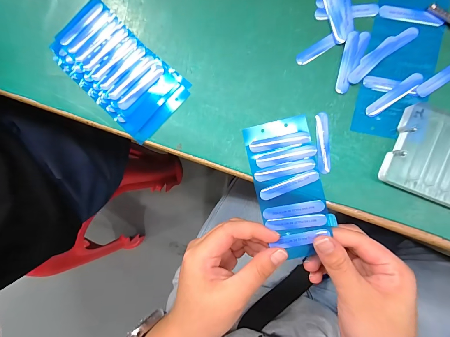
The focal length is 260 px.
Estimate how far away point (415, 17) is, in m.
0.21
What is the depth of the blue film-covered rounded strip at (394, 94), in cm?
21.2
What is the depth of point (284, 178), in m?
0.22
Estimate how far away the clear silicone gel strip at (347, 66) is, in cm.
21.5
